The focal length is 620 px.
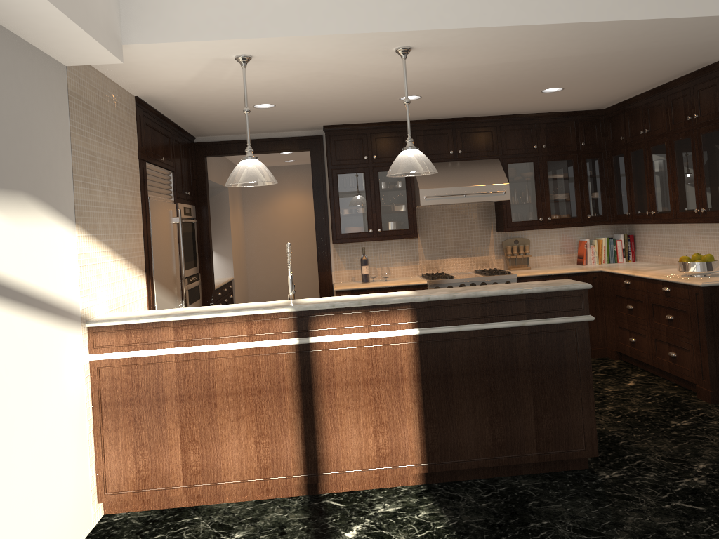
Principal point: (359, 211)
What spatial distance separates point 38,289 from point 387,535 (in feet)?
6.68

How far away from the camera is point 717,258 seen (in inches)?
214

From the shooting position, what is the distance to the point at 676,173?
5.46 m

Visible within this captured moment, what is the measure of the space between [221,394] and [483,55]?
2.69 m

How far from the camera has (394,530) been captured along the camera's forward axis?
3.06m

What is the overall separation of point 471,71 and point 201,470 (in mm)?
3194

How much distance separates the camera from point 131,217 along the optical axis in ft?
14.3

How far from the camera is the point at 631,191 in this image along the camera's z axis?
6.27m

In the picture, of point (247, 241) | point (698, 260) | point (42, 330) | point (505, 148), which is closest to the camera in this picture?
point (42, 330)

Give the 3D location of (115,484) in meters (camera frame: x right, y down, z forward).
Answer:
(-1.34, 1.50, 3.41)

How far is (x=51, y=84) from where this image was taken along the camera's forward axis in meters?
3.16

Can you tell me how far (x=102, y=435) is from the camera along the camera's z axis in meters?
3.40

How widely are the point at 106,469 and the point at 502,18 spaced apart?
334 cm

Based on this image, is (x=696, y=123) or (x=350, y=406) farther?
(x=696, y=123)

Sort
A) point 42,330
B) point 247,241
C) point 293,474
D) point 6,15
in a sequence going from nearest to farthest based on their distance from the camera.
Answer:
point 6,15 < point 42,330 < point 293,474 < point 247,241

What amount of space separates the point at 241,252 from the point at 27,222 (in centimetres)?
687

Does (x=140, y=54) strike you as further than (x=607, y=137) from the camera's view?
No

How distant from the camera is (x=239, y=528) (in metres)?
3.19

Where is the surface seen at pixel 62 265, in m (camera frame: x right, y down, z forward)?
(-1.51, 0.28, 3.14)

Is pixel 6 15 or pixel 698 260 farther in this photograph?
pixel 698 260

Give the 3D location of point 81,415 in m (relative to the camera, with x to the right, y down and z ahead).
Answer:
(-1.46, 1.08, 3.26)

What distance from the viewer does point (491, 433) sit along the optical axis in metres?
3.54

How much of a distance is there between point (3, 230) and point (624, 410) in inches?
168
